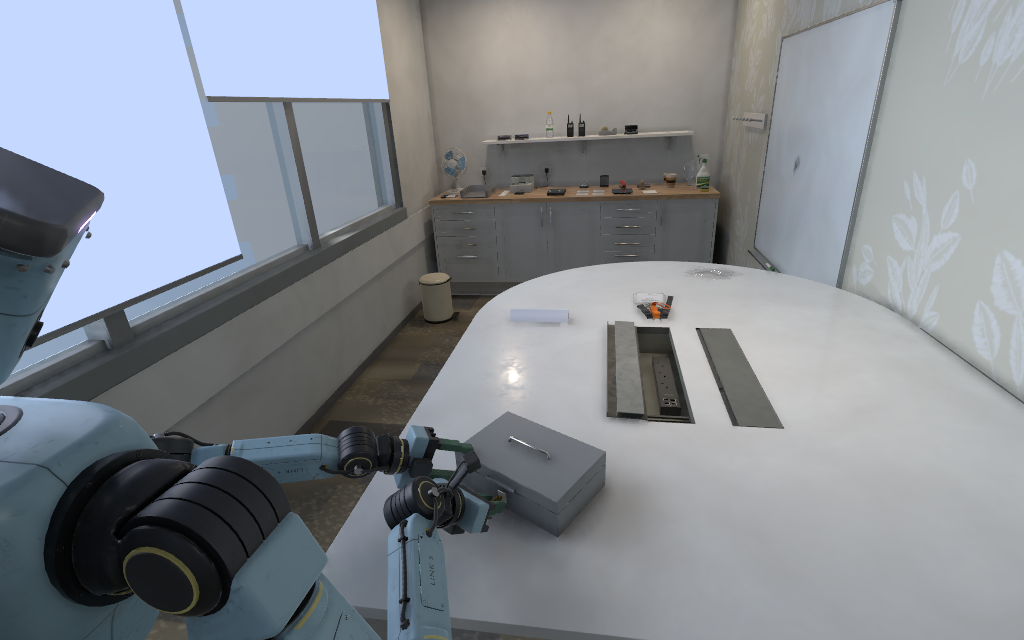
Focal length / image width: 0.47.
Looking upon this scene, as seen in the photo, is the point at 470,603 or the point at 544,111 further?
the point at 544,111

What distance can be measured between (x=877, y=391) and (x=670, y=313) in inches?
26.44

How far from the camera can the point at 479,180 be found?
4.843 m

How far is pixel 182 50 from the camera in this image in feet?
6.332

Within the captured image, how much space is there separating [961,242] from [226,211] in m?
2.621

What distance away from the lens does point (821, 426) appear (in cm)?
114.8

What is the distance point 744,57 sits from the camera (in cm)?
372.5

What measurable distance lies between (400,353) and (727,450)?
9.478ft

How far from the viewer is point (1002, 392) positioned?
1234 millimetres

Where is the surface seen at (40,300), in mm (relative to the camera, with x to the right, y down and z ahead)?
(-376, -16, 400)

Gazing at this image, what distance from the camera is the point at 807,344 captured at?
152.3 cm

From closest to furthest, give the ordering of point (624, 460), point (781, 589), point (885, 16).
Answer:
point (781, 589) → point (624, 460) → point (885, 16)

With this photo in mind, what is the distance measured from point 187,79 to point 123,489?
6.956 feet

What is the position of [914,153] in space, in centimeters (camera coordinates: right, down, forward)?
(131.1, -54.2, 163.5)

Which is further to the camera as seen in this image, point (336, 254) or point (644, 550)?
point (336, 254)

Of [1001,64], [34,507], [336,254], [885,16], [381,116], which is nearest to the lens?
[34,507]

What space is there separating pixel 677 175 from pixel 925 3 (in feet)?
9.649

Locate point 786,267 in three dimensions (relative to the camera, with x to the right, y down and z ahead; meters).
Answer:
(1.495, -0.286, 2.734)

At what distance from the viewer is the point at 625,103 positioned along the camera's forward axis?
14.306ft

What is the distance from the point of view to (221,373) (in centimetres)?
214.6

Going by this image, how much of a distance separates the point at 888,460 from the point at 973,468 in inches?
5.79

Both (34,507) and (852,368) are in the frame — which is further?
(852,368)

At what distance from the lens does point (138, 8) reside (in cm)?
174.7
